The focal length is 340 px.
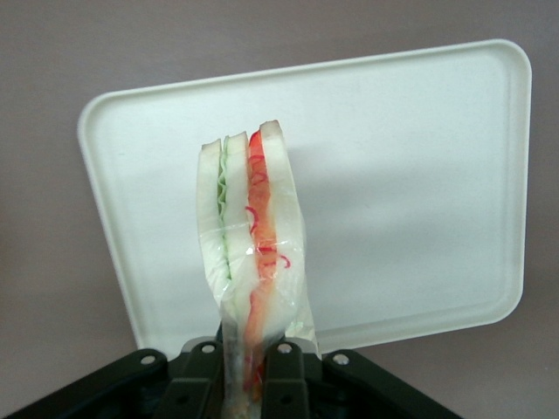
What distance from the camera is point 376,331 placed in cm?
34.5

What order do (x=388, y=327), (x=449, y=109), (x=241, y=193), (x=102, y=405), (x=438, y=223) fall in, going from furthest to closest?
(x=388, y=327) → (x=438, y=223) → (x=449, y=109) → (x=241, y=193) → (x=102, y=405)

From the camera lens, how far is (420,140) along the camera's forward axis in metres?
0.301

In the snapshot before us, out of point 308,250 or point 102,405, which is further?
point 308,250

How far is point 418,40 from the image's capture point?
0.928ft

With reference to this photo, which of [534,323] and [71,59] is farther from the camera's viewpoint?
[534,323]

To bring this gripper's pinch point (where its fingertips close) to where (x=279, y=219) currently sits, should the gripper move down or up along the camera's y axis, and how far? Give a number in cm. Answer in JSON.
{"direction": "up", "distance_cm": 5.0}

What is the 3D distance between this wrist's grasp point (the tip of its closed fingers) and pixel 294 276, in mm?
32

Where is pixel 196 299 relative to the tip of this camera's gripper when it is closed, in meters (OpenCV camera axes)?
(-0.069, 0.029, 0.158)

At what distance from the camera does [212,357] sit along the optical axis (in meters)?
0.113

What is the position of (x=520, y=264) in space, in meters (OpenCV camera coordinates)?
(0.239, 0.050, 0.338)

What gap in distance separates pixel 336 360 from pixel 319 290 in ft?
0.731

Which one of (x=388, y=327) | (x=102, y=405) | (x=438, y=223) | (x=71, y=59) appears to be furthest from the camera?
(x=388, y=327)

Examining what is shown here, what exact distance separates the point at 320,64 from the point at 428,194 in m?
0.152

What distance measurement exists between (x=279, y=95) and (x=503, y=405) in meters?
0.414

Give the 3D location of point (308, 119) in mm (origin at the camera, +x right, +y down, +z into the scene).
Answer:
(23, -81, 290)

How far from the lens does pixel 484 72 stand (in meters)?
0.292

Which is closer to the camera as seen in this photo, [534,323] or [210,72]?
[210,72]

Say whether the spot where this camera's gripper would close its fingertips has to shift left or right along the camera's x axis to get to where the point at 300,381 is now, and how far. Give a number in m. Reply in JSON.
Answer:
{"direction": "right", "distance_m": 0.017}

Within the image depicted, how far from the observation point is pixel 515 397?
1.239 feet

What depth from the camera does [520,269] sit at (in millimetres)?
340

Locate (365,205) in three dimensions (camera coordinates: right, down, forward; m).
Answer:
(0.077, -0.008, 0.312)

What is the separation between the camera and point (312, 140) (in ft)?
0.966

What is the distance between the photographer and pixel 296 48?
0.278 m

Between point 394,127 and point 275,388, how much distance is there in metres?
0.261

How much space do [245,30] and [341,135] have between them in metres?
0.116

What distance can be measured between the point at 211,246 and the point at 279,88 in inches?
6.82
